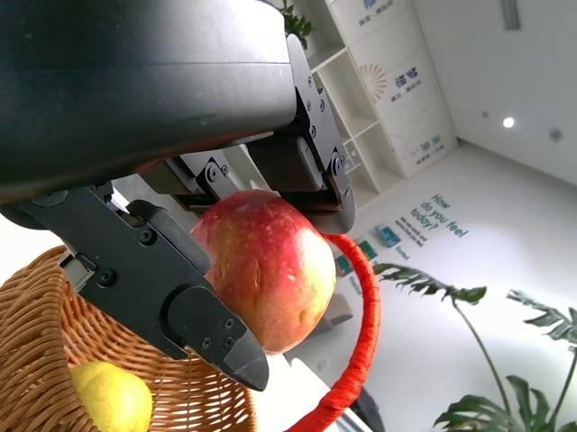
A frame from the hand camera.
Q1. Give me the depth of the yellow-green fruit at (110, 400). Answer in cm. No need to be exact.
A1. 18

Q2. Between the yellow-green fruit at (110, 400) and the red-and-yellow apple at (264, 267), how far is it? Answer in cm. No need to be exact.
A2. 12

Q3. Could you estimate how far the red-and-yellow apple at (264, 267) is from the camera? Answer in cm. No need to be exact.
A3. 13

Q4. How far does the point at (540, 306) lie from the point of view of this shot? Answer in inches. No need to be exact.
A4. 75

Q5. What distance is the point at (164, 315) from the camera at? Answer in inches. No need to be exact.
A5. 4

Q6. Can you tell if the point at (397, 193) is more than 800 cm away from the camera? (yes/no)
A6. no

